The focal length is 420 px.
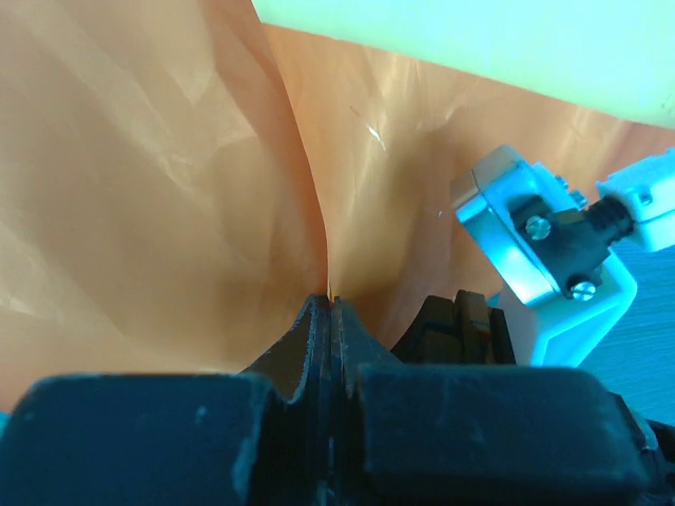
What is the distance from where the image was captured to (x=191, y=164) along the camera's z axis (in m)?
0.166

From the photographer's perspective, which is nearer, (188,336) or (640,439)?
(640,439)

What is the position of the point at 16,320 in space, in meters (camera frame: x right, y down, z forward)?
(-0.118, 0.024, 0.150)

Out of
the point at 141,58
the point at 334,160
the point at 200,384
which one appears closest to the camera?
the point at 200,384

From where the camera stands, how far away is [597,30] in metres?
0.229

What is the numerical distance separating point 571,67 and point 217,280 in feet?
0.718

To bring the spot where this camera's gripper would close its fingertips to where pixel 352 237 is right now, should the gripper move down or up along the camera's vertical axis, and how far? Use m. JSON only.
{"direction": "up", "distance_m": 0.026}

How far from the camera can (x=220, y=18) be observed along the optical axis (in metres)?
0.160

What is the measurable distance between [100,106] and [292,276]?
3.89 inches

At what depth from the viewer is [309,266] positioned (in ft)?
0.605

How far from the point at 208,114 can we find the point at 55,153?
0.057 meters

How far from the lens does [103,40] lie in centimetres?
15.0

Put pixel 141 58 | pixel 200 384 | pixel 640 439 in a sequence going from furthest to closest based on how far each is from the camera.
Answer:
pixel 141 58 → pixel 640 439 → pixel 200 384

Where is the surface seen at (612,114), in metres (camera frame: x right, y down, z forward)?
(0.161, -0.083, 0.241)

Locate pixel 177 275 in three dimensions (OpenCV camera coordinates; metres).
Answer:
(-0.066, 0.008, 0.171)

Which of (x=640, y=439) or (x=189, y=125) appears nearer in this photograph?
(x=640, y=439)

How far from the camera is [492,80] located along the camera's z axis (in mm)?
206

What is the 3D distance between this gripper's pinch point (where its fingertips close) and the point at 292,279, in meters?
0.037

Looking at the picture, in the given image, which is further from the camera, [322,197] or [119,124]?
[322,197]

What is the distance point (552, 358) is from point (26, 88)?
0.193 meters

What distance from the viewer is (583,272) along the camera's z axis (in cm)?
10.1

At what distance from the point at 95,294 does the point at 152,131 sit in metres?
0.068

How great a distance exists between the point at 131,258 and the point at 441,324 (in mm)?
123

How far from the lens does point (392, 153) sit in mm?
195

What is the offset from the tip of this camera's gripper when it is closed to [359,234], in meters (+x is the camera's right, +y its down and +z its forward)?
(0.013, -0.028, 0.044)

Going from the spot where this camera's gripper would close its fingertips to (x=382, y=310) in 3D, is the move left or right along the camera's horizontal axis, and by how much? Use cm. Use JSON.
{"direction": "right", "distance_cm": 2.4}

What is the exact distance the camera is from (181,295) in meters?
0.172
